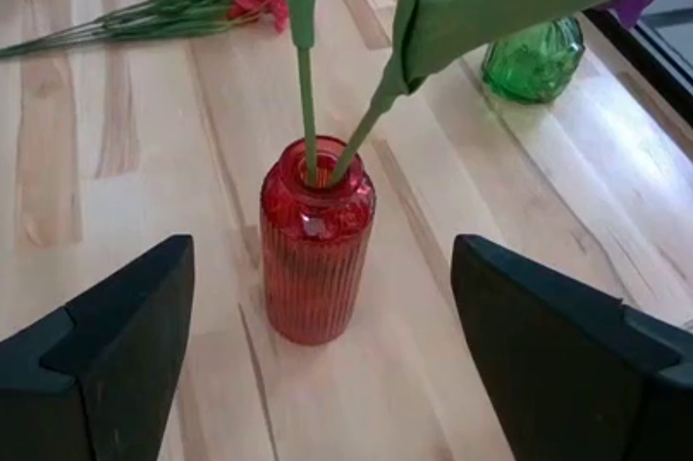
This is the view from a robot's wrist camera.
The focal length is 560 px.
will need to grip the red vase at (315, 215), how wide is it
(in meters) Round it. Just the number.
0.05
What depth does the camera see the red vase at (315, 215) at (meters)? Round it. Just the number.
0.23
